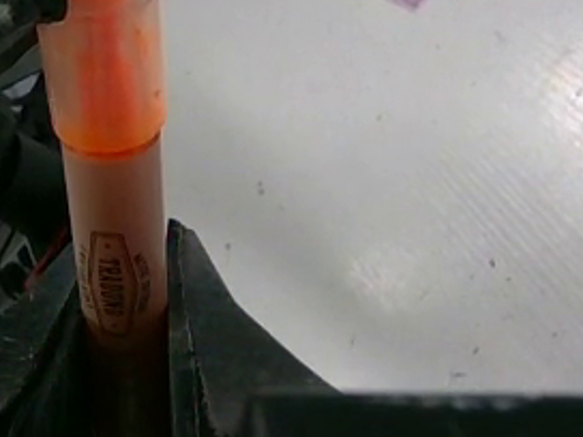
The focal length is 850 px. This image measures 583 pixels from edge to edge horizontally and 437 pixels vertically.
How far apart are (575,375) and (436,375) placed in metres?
0.06

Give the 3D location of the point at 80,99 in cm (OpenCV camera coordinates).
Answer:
(-2.2, -1.2, 8.5)

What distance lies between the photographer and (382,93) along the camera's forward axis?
491mm

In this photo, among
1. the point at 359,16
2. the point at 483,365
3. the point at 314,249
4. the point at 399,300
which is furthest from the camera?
the point at 359,16

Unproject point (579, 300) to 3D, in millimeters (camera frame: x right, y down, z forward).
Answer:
(126, 36, 401)

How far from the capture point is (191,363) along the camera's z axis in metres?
0.09

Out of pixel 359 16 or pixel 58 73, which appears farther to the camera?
pixel 359 16

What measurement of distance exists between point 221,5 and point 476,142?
0.747ft

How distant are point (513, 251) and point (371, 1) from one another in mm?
183

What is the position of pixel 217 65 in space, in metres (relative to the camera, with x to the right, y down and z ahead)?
(-0.051, -0.105, 0.573)

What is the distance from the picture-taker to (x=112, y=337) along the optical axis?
107mm

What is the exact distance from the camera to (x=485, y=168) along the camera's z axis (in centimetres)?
44.4

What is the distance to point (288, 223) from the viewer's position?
1.641 ft

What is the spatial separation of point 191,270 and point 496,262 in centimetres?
32.5

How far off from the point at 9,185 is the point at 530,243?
1.063ft

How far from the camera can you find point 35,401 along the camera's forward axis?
0.08 meters

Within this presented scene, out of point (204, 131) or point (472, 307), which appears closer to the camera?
point (472, 307)

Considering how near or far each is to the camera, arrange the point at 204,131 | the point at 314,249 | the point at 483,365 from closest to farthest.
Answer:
1. the point at 483,365
2. the point at 314,249
3. the point at 204,131

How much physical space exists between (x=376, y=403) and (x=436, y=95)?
1.468ft

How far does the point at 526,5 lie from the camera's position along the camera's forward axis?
1.502ft

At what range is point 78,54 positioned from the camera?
0.08 meters

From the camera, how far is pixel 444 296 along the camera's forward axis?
0.43 metres

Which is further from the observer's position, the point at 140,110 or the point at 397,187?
the point at 397,187
